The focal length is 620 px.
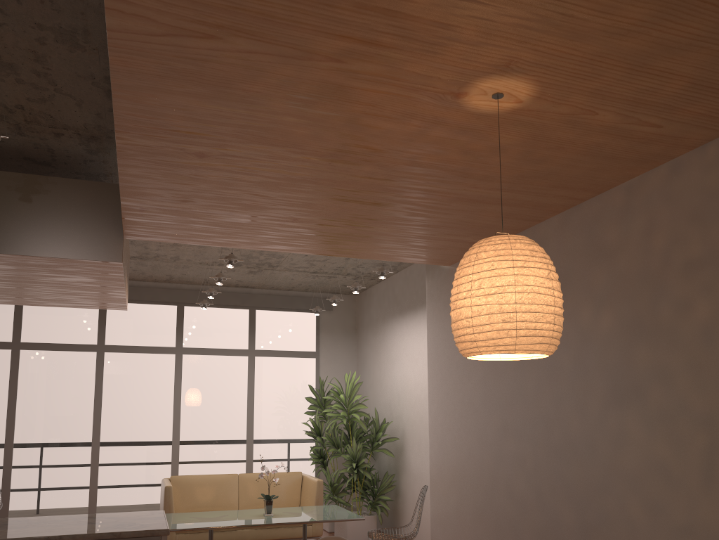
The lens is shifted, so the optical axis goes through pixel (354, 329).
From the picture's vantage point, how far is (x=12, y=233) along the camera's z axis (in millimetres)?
4176

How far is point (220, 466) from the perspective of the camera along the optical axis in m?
8.68

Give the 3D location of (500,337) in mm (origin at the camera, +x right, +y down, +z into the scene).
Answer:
(499, 24, 2130)

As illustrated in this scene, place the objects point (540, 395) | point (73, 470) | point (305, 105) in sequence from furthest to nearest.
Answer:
point (73, 470)
point (540, 395)
point (305, 105)

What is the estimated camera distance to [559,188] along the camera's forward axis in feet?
11.3

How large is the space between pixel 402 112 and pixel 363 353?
6.83 meters

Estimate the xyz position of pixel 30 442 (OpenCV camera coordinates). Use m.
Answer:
(-4.17, 1.44, 7.95)

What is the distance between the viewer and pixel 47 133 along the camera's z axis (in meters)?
4.11

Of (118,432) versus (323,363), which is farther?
(323,363)

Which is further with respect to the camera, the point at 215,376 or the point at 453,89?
the point at 215,376

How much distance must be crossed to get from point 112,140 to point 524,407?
3.31 m

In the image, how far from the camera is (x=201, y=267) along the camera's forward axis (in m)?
7.85

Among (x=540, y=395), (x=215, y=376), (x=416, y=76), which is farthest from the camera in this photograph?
(x=215, y=376)

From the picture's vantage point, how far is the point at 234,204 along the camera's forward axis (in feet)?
12.1

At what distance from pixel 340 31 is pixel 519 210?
6.86ft

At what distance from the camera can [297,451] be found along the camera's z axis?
907 centimetres

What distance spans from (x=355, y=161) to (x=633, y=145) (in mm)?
1312

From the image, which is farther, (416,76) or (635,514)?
(635,514)

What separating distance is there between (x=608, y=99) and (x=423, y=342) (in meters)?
4.97

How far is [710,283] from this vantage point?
111 inches

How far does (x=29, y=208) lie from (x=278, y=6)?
3.07 m

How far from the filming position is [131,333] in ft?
28.0

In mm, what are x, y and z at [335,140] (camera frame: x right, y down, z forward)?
(-90, -866, 2839)
